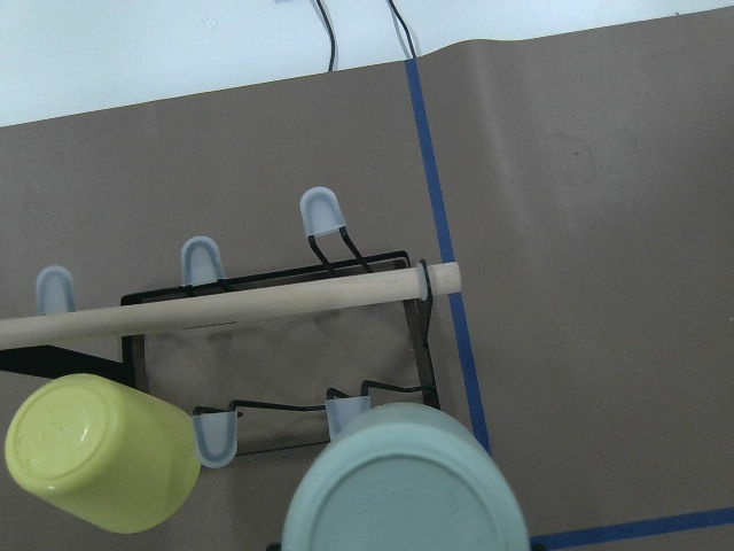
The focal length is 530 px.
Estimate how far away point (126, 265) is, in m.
0.44
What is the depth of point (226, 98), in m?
0.48
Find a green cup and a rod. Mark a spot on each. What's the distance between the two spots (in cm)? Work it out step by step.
Green cup: pixel (100, 448), depth ≈ 24.1 cm
Rod: pixel (381, 287), depth ≈ 23.2 cm
Offset across the image ≈ 14.7 cm
Depth offset = 24.1 − 23.2 = 0.9 cm
Distance = √(offset across the image² + depth offset²) = √(14.7² + 0.9²) = 14.7 cm
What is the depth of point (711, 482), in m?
0.37
